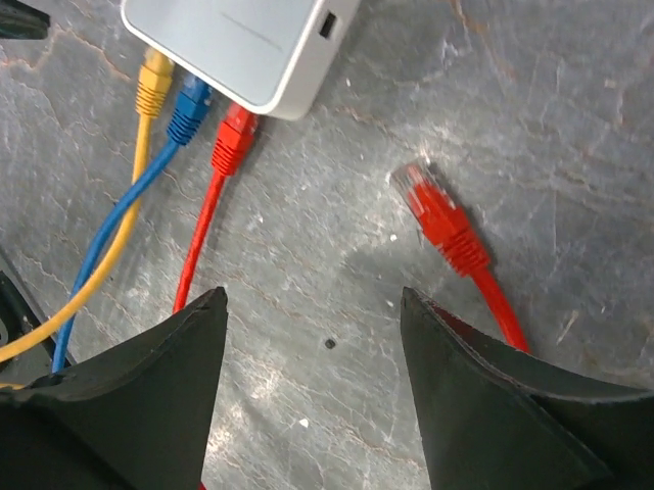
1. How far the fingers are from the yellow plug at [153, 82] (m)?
0.134 meters
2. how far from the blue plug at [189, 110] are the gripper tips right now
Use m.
0.107 meters
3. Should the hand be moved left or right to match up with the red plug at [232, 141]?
left
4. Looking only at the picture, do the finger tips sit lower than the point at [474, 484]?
no
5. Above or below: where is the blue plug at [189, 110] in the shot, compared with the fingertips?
above
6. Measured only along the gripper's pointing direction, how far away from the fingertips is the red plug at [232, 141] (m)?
0.071 meters
